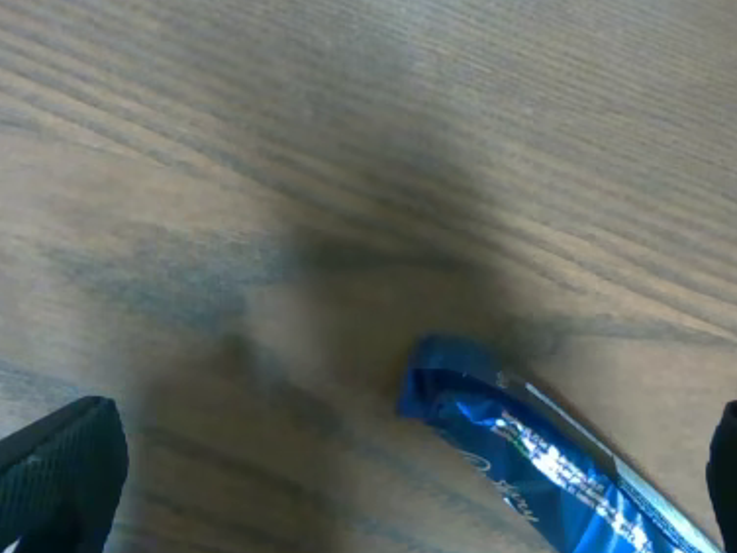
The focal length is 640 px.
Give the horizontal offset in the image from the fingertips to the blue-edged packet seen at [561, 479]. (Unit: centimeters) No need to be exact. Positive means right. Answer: 4
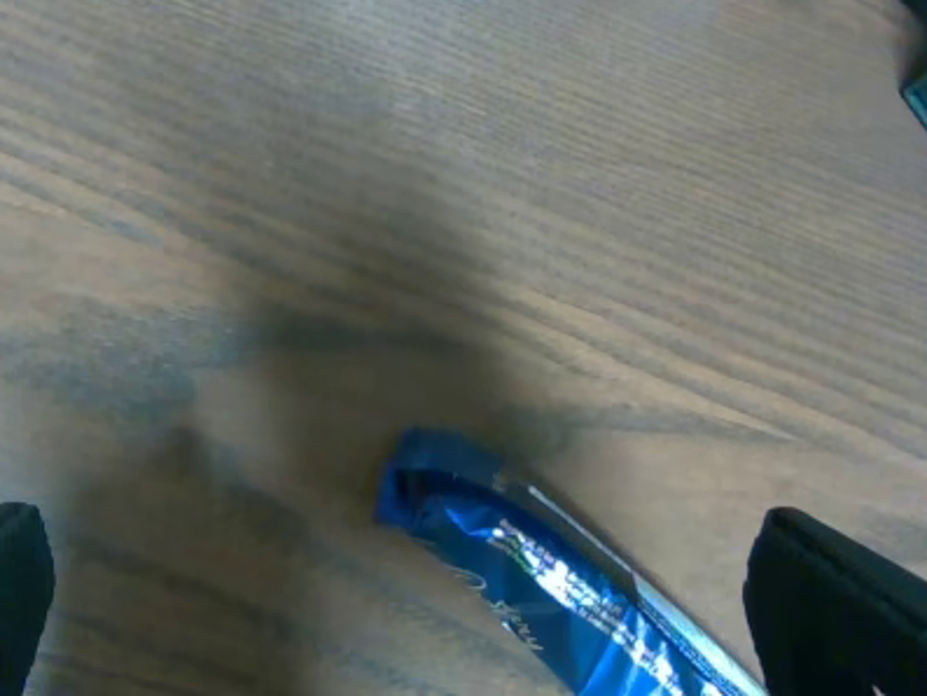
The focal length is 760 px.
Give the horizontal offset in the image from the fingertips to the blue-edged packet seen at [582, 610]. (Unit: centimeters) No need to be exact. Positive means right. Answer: 5
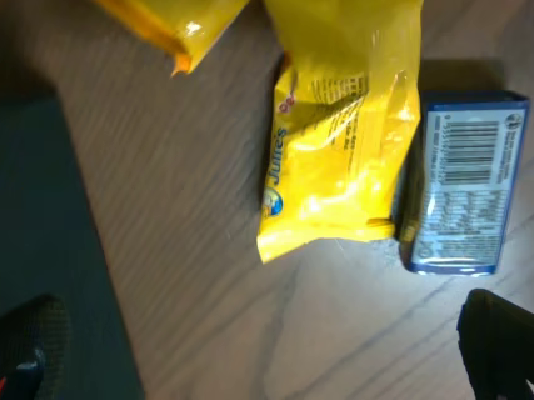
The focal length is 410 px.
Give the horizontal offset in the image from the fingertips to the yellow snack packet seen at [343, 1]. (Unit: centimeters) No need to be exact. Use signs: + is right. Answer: 3
